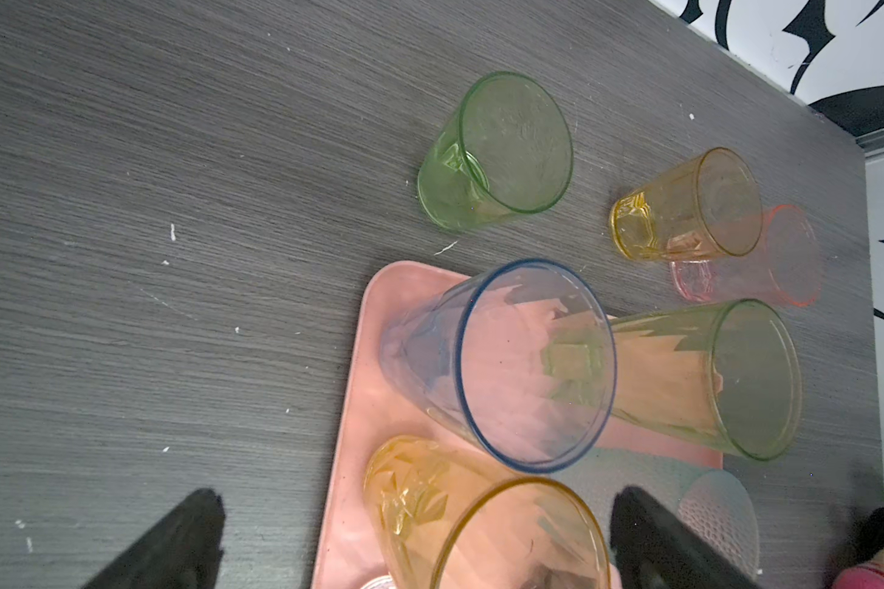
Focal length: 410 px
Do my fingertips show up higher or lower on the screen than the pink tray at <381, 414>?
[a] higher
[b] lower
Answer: [b]
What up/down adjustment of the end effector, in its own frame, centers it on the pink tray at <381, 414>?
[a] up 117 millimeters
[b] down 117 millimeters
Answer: [b]
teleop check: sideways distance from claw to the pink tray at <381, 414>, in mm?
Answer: Left 20 millimeters.
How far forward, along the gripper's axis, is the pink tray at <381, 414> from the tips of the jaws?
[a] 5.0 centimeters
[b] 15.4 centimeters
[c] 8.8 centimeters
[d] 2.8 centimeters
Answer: [b]
